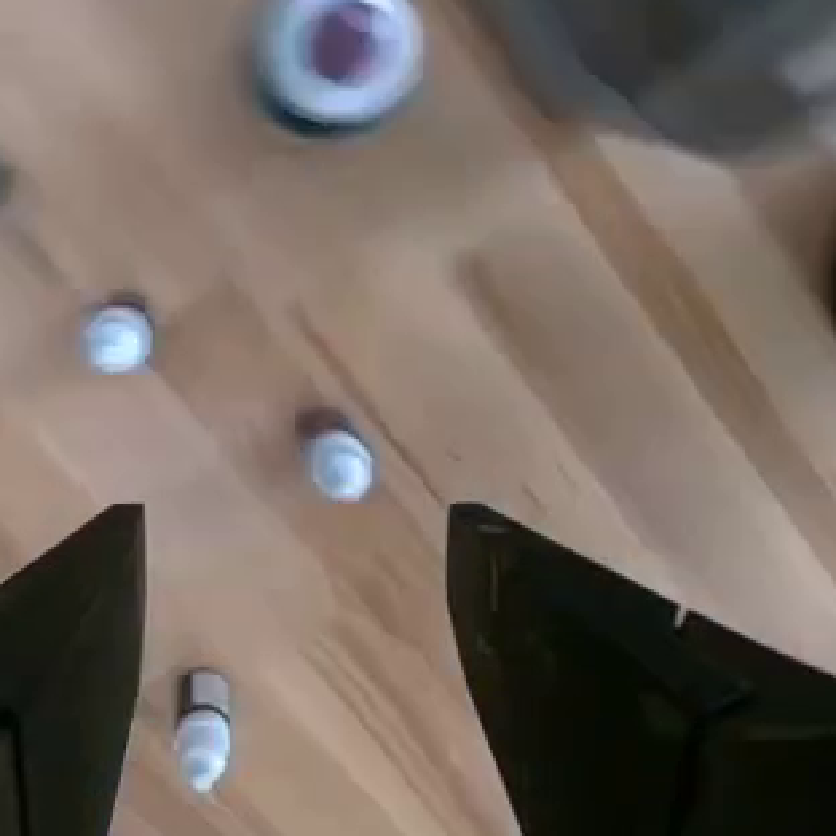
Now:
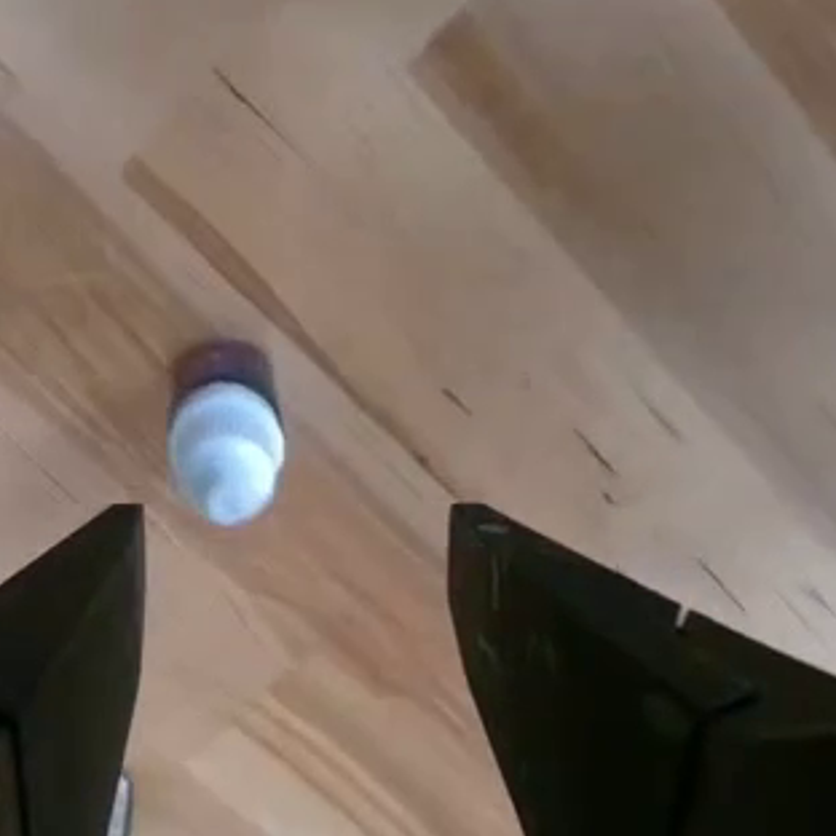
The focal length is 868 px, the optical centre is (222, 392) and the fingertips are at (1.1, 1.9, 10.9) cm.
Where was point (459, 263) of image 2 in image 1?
[463, 381]
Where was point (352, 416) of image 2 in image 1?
[394, 459]
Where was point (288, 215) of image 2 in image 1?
[371, 343]
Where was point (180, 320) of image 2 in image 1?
[305, 395]
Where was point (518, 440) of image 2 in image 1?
[487, 484]
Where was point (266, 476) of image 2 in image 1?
[364, 476]
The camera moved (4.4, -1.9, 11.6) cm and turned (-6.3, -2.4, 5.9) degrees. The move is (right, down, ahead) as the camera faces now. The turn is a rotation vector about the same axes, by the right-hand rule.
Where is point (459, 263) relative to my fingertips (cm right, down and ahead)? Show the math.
In image 1: (463, 381)
Lens distortion: small
With the camera's turn undone = (463, 381) rotated by (6.3, 2.4, -5.9) degrees = (498, 257)
Shift in x = 498 - 459 = 39 px
Pixels from centre = 498 - 222 = 276 px
Depth = (focal length · move right - pixels from centre · move ahead) / shift = (868 · 4.4 - 276 · 11.6) / 39 = (3819.2 - 3201.6) / 39 = 617.6 / 39 = 15.8 cm
Right of the camera = (x - centre x) · depth / focal length = (459 - 222) · 15.8 / 868 = 4.3 cm
Down from the camera = (y - centre y) · depth / focal length = (263 - 392) · 15.8 / 868 = -2.3 cm
From the fingertips = (right, down, depth) - fingertips = (4.3, -2.3, 15.8) - (1.1, 1.9, 10.9) = (3.2, -4.2, 4.9) cm
Between the fingers? no
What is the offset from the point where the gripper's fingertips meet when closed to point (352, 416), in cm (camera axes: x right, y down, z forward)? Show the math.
In image 1: (394, 459)
Lens distortion: small
With the camera's turn undone = (394, 459) rotated by (6.3, 2.4, -5.9) degrees = (433, 344)
Shift in x = 433 - 352 = 81 px
Pixels from centre = 433 - 222 = 211 px
Depth = (focal length · move right - pixels from centre · move ahead) / shift = (868 · 4.4 - 211 · 11.6) / 81 = (3819.2 - 2447.6) / 81 = 1371.6 / 81 = 16.9 cm
Right of the camera = (x - centre x) · depth / focal length = (352 - 222) · 16.9 / 868 = 2.5 cm
Down from the camera = (y - centre y) · depth / focal length = (416 - 392) · 16.9 / 868 = 0.5 cm
From the fingertips = (right, down, depth) - fingertips = (2.5, 0.5, 16.9) - (1.1, 1.9, 10.9) = (1.4, -1.4, 6.0) cm
Between the fingers? no
